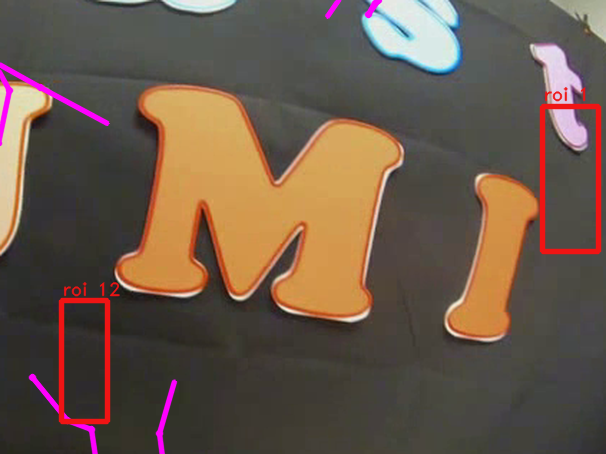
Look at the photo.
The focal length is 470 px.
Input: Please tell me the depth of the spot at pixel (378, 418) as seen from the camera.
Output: The camera is 693 millimetres from the spot at pixel (378, 418).
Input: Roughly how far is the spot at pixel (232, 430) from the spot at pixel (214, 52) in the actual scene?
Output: Just about 609 millimetres.
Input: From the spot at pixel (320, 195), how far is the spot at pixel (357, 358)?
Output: Looks like 272 millimetres.
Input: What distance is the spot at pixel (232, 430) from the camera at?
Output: It's 612 millimetres away.
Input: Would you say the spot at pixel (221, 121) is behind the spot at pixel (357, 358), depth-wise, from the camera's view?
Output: no
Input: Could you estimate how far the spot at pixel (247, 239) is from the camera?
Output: Approximately 593 millimetres.
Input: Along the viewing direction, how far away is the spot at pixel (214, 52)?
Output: Roughly 583 millimetres.
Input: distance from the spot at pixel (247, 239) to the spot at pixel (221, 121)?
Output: Roughly 177 millimetres.
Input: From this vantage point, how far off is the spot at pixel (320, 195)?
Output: The camera is 623 millimetres from the spot at pixel (320, 195).
